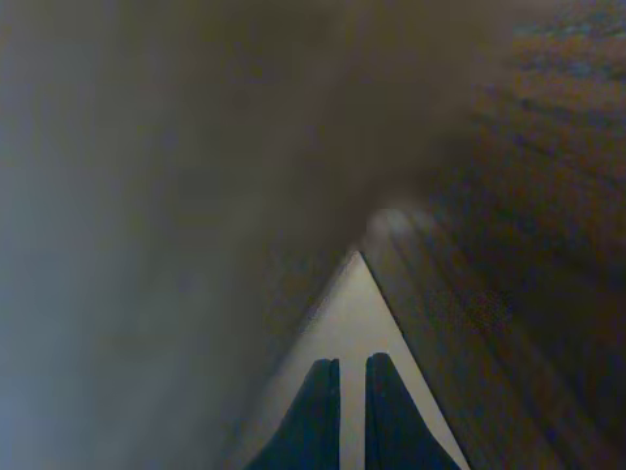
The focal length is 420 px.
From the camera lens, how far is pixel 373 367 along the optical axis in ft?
0.281

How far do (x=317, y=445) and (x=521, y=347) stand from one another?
0.052 metres

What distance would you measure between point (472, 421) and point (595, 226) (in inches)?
2.59

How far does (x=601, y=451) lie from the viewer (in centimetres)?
6.8

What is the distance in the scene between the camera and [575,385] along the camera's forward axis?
7.3cm

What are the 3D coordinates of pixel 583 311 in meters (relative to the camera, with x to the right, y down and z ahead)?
(0.047, 0.013, 0.070)

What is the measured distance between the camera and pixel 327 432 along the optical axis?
6.3 cm

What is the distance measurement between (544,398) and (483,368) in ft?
0.073

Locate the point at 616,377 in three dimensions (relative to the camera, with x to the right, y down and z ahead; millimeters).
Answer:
(49, 23, 64)

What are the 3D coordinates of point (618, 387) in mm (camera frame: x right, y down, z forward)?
(49, 24, 64)

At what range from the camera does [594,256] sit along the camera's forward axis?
6.8 cm

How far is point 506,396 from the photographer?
0.094 meters

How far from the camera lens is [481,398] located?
0.343 feet

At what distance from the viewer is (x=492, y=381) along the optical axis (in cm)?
9.9

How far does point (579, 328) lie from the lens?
0.234 ft
